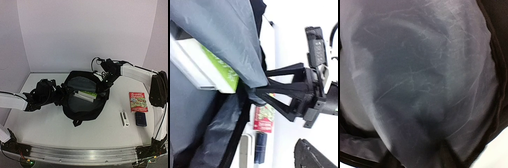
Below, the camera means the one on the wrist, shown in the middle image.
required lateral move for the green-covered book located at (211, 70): left
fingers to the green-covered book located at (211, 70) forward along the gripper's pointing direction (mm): 152
